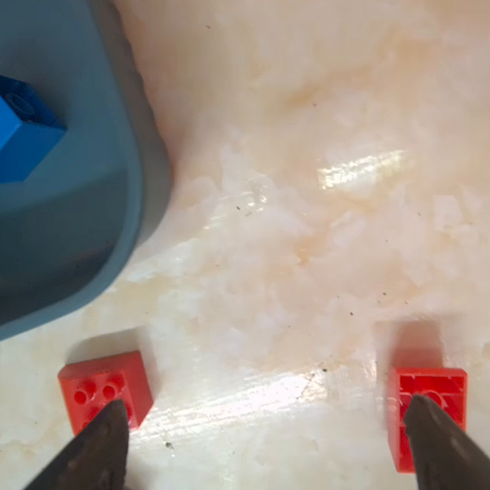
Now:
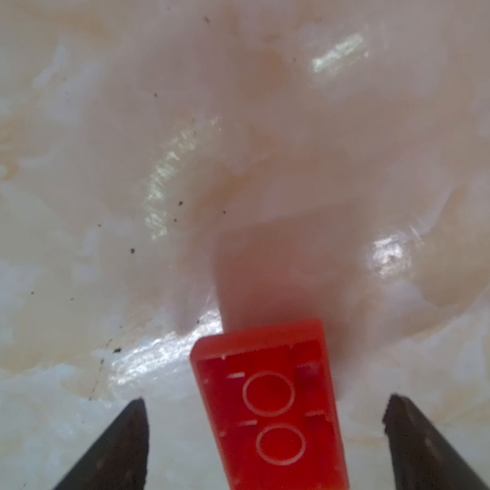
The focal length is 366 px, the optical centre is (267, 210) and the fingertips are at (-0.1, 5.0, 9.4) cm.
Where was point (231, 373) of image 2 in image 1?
[410, 388]
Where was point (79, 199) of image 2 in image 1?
[332, 282]
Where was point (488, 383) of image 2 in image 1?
out of view
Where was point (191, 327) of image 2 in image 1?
[372, 364]
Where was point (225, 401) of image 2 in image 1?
[404, 404]
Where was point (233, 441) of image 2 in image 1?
[400, 431]
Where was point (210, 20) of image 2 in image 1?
[420, 214]
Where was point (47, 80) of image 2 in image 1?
[337, 224]
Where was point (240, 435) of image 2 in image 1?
[406, 427]
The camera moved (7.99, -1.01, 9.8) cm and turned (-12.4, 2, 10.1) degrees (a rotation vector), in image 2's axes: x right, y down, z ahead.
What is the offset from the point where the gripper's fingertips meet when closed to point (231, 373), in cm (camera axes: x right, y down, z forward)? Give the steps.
Match in image 1: (410, 388)
Lens distortion: small
Corrected for the turn = (410, 388) rotated by (12.4, -2, -10.1) degrees = (406, 273)
Shift in x = 406 − 231 = 175 px
Pixels from centre = 406 − 267 = 139 px
Depth = (focal length × move right − pixels from centre × move ahead) / shift = (366 × 7.99 − 139 × 9.8) / 175 = (2924.34 − 1362.2) / 175 = 1562.14 / 175 = 8.9 cm
Right of the camera ≈ -0.9 cm
Down from the camera ≈ 3.7 cm
From the fingertips = (right, down, depth) − fingertips = (-0.9, 3.7, 8.9) − (-0.1, 5.0, 9.4) = (-0.8, -1.3, -0.5) cm
If I closed now, would that point be between the fingertips? maybe
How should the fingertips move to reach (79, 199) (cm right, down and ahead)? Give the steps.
Match in image 1: (332, 282)
Lens distortion: small
Corrected for the turn = (332, 282) rotated by (12.4, -2, -10.1) degrees = (322, 191)
Shift in x = 322 − 79 = 243 px
Pixels from centre = 322 − 267 = 55 px
Depth = (focal length × move right − pixels from centre × move ahead) / shift = (366 × 7.99 − 55 × 9.8) / 243 = (2924.34 − 539) / 243 = 2385.34 / 243 = 9.8 cm
Right of the camera = (x − centre x) × depth / focal length = (79 − 267) × 9.8 / 366 = -5.0 cm
Down from the camera = (y − centre y) × depth / focal length = (199 − 210) × 9.8 / 366 = -0.3 cm
From the fingertips = (right, down, depth) − fingertips = (-5.0, -0.3, 9.8) − (-0.1, 5.0, 9.4) = (-4.9, -5.3, 0.4) cm
If I closed now, would that point be between the fingertips? no
